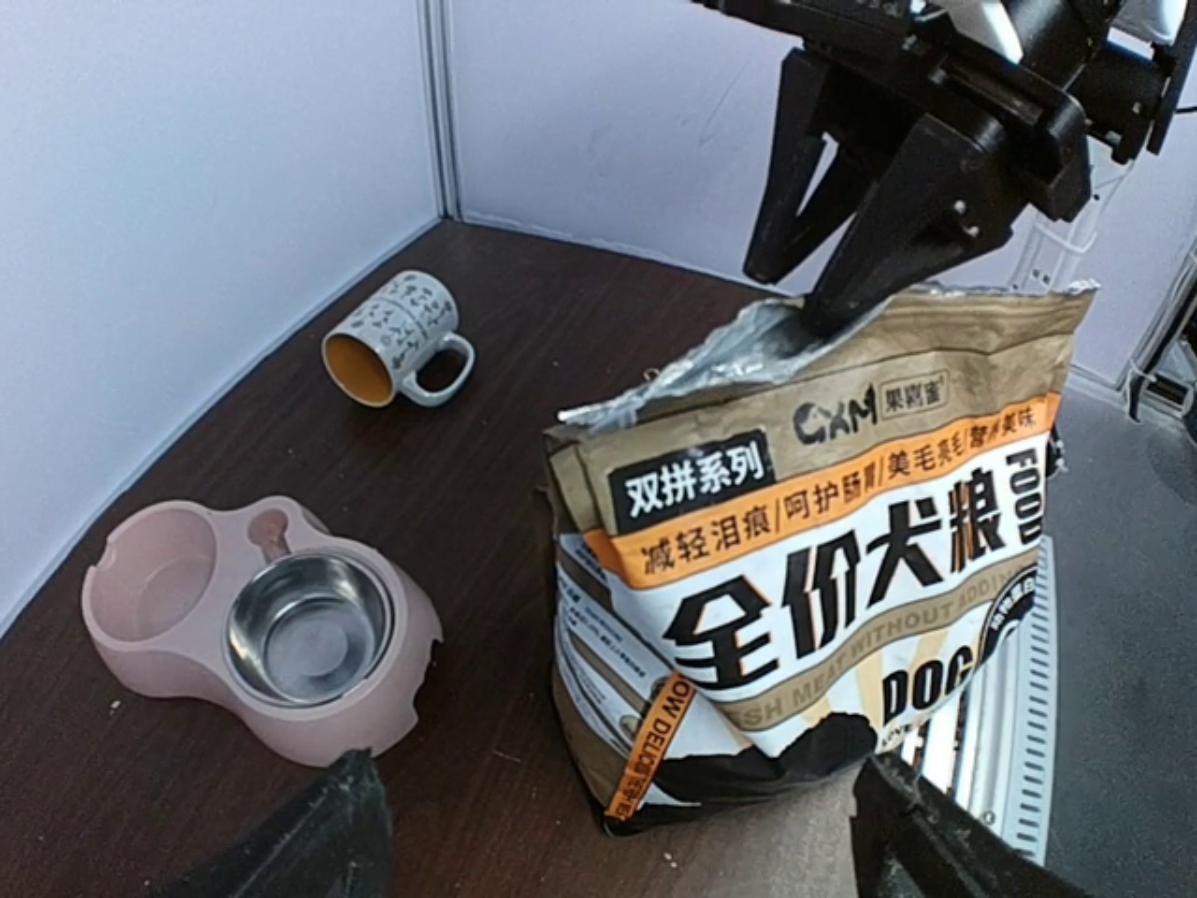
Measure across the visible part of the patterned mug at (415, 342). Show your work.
Actual size: about 13.4 cm
Edges: (353, 397), (456, 307)
Apparent size = sqrt((456 - 353)^2 + (397 - 307)^2) = 137 px
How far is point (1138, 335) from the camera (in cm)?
60.8
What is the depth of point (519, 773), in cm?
35.8
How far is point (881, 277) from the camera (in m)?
0.17
